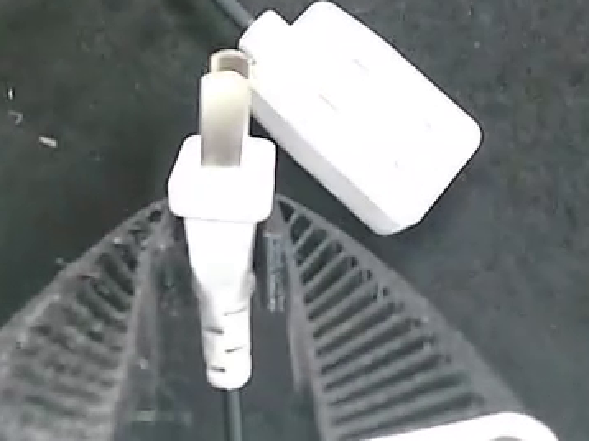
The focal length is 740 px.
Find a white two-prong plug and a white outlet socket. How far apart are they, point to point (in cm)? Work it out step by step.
White two-prong plug: at (226, 170), depth ≈ 11.4 cm
White outlet socket: at (361, 117), depth ≈ 15.8 cm
Offset across the image ≈ 2.7 cm
Depth offset = 15.8 - 11.4 = 4.4 cm
Straight-line distance = √(offset across the image² + depth offset²) = √(2.7² + 4.4²) = 5.2 cm
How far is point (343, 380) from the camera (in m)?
0.088
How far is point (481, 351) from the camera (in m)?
0.167
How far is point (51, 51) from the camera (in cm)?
17.3
